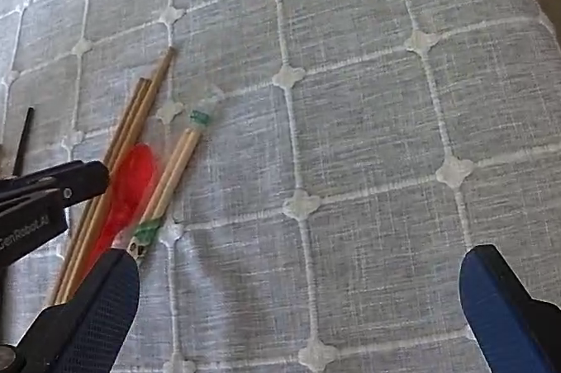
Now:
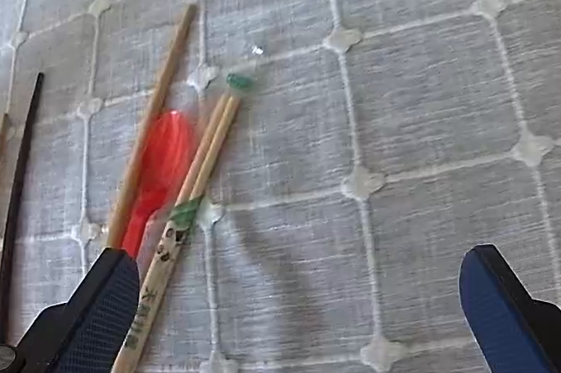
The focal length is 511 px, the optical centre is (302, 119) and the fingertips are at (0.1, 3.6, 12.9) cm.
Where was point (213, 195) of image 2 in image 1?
[175, 216]
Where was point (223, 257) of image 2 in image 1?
[183, 271]
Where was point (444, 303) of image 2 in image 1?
[372, 311]
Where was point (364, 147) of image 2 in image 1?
[304, 173]
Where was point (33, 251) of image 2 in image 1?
[22, 266]
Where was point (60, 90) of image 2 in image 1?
[47, 123]
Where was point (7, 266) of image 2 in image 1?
out of view
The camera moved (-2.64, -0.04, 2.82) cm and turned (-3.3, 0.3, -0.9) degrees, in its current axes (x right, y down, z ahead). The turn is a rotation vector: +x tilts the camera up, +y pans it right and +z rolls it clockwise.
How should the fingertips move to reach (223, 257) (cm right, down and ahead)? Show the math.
In image 1: (183, 271)
Lens distortion: too large to triangulate
Estimated depth ≈ 21.4 cm
Right of the camera ≈ -3.4 cm
Down from the camera ≈ 6.0 cm
From the fingertips = (right, down, depth) − fingertips = (-3.4, 6.0, 21.4) − (0.1, 3.6, 12.9) = (-3.5, 2.4, 8.5) cm
Between the fingers? no
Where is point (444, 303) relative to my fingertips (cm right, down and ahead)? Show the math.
In image 1: (372, 311)
Lens distortion: too large to triangulate
Estimated depth ≈ 18.0 cm
Right of the camera ≈ 5.4 cm
Down from the camera ≈ 7.0 cm
From the fingertips = (right, down, depth) − fingertips = (5.4, 7.0, 18.0) − (0.1, 3.6, 12.9) = (5.3, 3.4, 5.1) cm
Between the fingers? no
